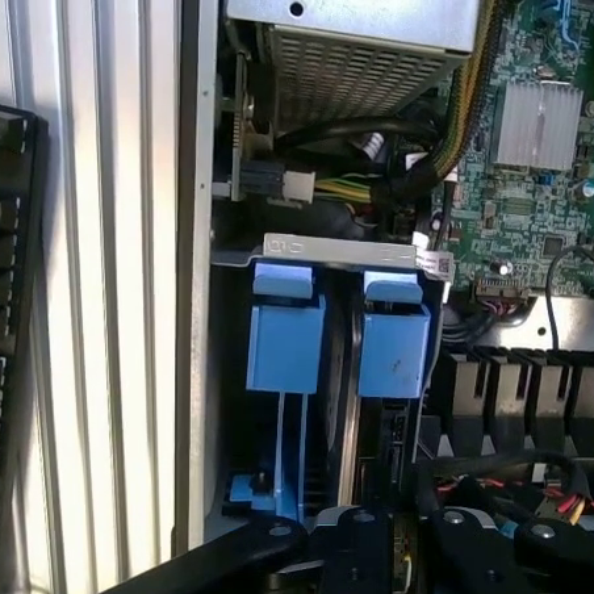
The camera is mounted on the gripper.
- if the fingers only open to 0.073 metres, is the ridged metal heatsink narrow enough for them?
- yes
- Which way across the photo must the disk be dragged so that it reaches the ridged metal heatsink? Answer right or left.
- right
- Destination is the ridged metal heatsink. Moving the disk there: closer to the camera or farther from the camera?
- farther
